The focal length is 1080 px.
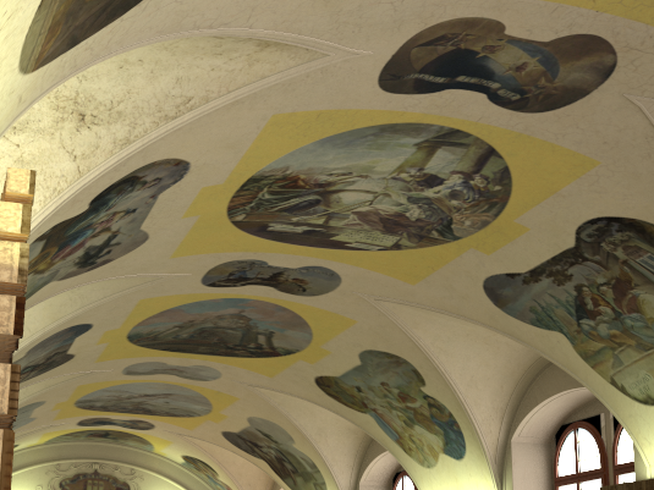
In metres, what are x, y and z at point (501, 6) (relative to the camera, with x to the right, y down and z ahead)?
(1.67, -2.29, 11.01)

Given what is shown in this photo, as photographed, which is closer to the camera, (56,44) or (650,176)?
(56,44)

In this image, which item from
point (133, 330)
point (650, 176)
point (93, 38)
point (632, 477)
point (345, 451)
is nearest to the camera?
point (93, 38)

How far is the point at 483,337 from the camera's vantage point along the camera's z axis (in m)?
20.4

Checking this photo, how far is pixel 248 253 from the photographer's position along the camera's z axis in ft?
58.3

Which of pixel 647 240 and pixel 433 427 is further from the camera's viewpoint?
pixel 433 427

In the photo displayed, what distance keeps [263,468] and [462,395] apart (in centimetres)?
1239

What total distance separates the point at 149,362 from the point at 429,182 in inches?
472

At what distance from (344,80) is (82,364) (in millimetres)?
13786

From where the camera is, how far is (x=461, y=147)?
14045mm

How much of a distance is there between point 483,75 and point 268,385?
590 inches

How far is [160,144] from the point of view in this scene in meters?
11.9

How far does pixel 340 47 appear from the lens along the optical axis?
1117 centimetres

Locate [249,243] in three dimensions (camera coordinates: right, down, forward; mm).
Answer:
(-1228, -19, 17284)

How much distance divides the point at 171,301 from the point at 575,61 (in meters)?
10.1

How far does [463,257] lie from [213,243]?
12.7ft

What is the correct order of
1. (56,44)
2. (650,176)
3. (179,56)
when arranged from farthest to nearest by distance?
(650,176) → (179,56) → (56,44)

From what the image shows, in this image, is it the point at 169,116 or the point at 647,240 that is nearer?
the point at 169,116

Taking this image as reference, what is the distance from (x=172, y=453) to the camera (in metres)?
36.2

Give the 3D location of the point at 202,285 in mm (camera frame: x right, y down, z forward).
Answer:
(-2223, 715, 19265)

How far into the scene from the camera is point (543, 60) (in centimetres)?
1204

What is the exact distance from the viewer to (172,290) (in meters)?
19.2

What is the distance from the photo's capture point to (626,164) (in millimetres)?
13756
